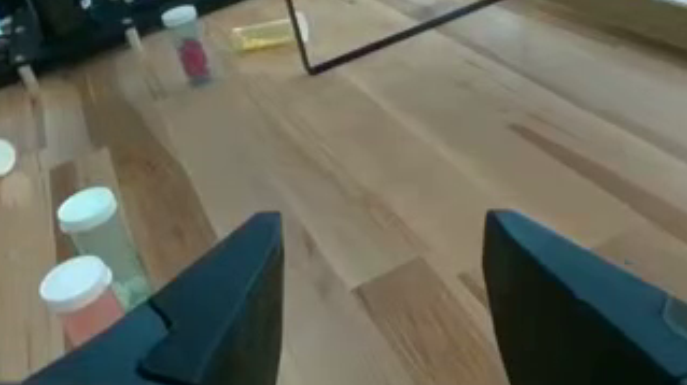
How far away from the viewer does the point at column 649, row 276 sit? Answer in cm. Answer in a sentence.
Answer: The point at column 649, row 276 has a depth from the camera of 30.0 centimetres.
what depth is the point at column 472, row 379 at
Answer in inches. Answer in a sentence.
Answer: The point at column 472, row 379 has a depth from the camera of 10.9 inches.
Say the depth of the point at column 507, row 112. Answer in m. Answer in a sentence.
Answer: The range from the camera to the point at column 507, row 112 is 0.428 metres.
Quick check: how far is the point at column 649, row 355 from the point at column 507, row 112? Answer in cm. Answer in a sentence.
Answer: In the real scene, the point at column 649, row 355 and the point at column 507, row 112 are separated by 37.7 centimetres, point to point.
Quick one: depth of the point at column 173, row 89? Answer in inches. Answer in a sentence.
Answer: The point at column 173, row 89 lies at roughly 22.3 inches from the camera.
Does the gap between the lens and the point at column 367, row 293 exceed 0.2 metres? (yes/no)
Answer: yes
